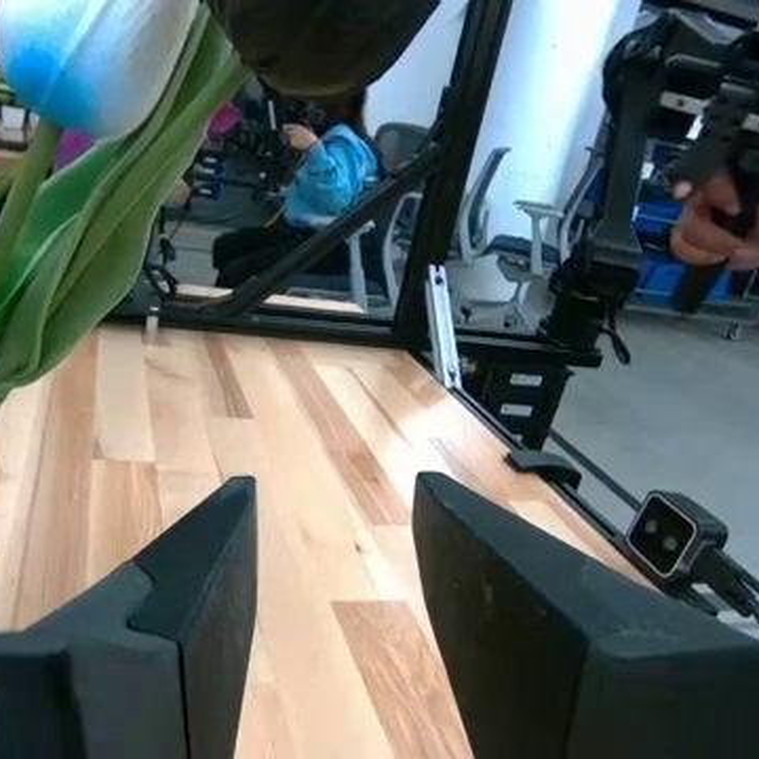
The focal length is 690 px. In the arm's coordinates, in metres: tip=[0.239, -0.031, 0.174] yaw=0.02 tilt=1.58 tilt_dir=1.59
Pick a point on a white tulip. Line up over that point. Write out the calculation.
White tulip: at (87, 51)
Going straight down, the gripper lands: below the picture
Error right in the picture ≈ -0.052 m
Error up in the picture ≈ 0.019 m
Picture right, in the arm's axes = (cos(yaw), sin(yaw)) = (cos(0.02), sin(0.02)) = (1.000, 0.020)
Picture up, in the arm's axes = (-sin(yaw), cos(yaw)) = (-0.020, 1.000)
Move = error right × picture right + error up × picture up = -0.052 × (1.000, 0.020) + 0.019 × (-0.020, 1.000) = (-0.052, 0.018) m
Goal = tip + move = (0.239, -0.031) + (-0.052, 0.018) = (0.187, -0.013) m
Length of the move = √((-0.052)² + 0.018²) = 0.055 m
Lined up already (within 0.02 m)? 0.055 ≥ 0.02, so no
